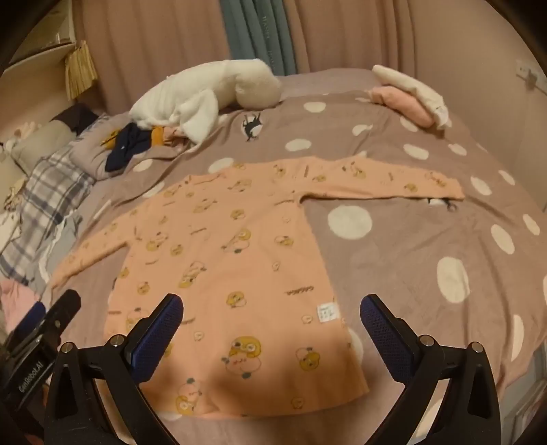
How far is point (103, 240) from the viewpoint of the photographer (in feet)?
1.17

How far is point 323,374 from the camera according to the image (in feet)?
0.48

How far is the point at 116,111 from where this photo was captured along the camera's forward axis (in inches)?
40.64

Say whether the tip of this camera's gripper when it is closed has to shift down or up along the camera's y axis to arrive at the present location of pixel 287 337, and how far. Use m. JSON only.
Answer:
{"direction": "down", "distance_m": 0.056}

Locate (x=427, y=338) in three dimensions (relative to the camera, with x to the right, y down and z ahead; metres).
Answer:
(0.062, 0.041, 0.061)

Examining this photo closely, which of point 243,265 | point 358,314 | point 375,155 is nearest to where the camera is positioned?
point 358,314

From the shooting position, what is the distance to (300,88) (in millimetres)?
785

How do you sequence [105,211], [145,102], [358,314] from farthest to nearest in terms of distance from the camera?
[145,102]
[105,211]
[358,314]

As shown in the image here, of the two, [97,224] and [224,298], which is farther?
[97,224]

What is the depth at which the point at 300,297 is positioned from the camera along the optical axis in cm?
20.4

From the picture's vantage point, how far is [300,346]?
169 mm

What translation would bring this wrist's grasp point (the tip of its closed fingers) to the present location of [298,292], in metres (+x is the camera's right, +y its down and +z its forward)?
(0.025, 0.021, 0.079)

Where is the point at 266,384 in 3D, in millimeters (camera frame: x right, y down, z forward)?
(-6, 126, 148)

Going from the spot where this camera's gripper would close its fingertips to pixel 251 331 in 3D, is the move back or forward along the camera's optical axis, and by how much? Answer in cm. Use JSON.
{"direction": "forward", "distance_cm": 5.6}

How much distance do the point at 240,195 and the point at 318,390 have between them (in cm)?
30.6

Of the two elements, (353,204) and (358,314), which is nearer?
(358,314)

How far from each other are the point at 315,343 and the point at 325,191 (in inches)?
8.96

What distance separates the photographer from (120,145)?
0.59 meters

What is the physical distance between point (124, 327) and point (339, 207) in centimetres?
34.1

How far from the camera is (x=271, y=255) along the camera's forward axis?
24.7cm

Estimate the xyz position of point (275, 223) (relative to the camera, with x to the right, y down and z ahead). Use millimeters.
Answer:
(3, -16, 283)

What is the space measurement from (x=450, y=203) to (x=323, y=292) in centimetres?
26.9

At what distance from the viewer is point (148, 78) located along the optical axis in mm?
945

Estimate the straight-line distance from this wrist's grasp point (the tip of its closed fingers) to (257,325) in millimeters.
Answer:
79

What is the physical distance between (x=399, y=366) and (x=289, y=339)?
12.7 centimetres

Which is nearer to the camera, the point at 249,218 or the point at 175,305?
the point at 175,305

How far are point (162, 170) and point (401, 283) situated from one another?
60.0 centimetres
